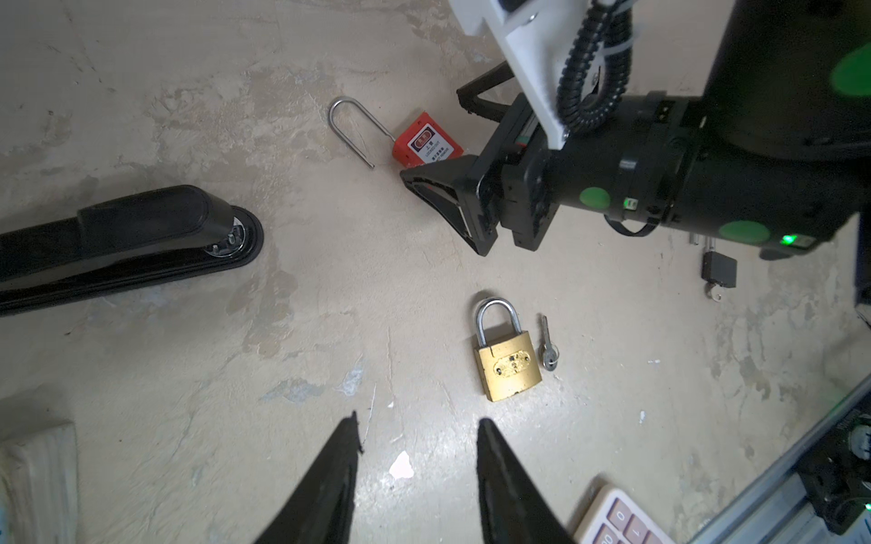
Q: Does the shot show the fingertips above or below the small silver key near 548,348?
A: Below
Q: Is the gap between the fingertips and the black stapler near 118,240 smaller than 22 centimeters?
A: Yes
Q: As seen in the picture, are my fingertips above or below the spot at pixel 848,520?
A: Above
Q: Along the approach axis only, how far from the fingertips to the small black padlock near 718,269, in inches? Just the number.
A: 9
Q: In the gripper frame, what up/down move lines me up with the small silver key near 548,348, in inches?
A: down 4
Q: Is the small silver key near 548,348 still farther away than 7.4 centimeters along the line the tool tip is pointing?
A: Yes
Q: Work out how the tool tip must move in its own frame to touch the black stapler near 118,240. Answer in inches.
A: left 6; up 1; forward 3
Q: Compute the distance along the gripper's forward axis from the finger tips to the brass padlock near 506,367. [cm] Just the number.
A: 12
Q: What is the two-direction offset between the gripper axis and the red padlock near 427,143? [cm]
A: right 1; up 6
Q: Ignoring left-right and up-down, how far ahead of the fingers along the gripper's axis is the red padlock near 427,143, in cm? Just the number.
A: 20
